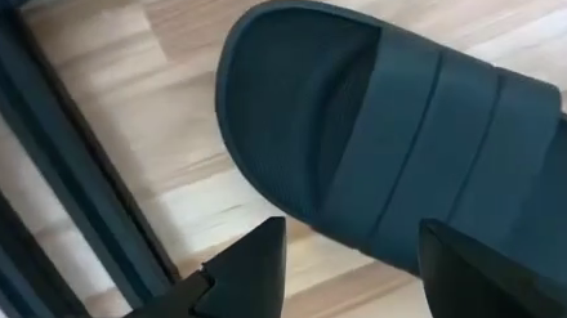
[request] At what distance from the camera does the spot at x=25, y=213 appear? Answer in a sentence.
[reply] The depth of the spot at x=25, y=213 is 0.216 m.
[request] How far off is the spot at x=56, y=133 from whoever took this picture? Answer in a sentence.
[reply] From the viewpoint of this photo, the spot at x=56, y=133 is 0.202 m away.
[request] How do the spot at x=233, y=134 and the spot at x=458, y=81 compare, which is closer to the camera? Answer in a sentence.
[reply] Measured from the camera, the closer of the spot at x=233, y=134 and the spot at x=458, y=81 is the spot at x=458, y=81.
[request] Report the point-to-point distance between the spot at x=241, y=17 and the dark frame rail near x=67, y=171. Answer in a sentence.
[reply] The distance separating the spot at x=241, y=17 and the dark frame rail near x=67, y=171 is roughly 0.112 m.
